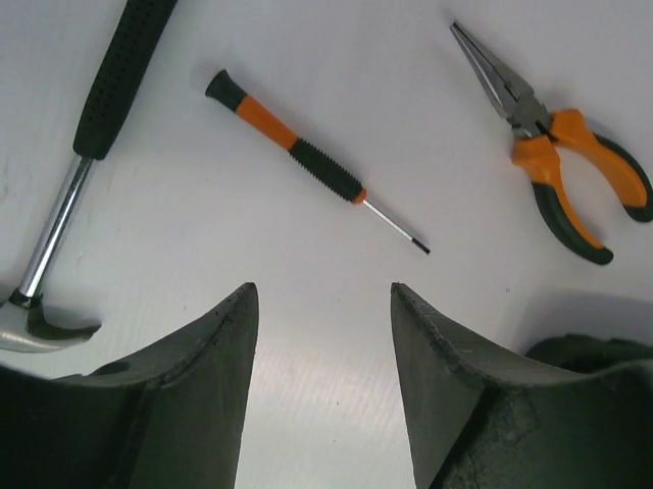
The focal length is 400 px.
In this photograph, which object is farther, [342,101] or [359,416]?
[359,416]

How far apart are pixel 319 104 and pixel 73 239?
14.7 cm

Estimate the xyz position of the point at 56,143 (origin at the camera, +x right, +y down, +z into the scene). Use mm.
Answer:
(-136, -51, 195)

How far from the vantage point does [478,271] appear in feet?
0.777

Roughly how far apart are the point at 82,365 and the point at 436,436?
210mm

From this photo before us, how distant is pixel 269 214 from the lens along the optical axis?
0.215m

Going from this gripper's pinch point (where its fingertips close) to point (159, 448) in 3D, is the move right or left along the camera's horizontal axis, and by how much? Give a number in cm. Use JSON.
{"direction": "left", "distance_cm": 2.6}

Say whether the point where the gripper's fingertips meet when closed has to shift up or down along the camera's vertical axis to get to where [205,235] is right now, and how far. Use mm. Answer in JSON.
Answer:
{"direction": "up", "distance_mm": 24}

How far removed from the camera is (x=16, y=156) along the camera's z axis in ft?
0.638

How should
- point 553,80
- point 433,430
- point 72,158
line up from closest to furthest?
point 433,430 → point 72,158 → point 553,80

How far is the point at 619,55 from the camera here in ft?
0.725

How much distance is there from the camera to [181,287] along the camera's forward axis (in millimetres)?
217

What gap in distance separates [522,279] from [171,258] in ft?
0.675

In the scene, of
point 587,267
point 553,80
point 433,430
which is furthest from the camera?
point 587,267

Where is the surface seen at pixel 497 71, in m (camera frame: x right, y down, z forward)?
(0.086, -0.089, 0.201)

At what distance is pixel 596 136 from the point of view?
214mm

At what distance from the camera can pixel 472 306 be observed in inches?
9.49

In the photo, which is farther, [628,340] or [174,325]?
[628,340]

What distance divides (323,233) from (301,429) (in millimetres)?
123

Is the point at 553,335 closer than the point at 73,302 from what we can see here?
No

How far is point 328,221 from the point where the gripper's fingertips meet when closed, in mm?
77

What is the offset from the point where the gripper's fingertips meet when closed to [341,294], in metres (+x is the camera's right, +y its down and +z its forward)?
(0.009, 0.010, 0.080)

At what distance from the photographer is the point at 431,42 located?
8.15 inches

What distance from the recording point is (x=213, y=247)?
0.215m

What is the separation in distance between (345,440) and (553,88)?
0.796 ft

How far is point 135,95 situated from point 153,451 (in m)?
0.183

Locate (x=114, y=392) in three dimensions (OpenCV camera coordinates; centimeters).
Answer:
(-2.8, 1.9, 5.1)
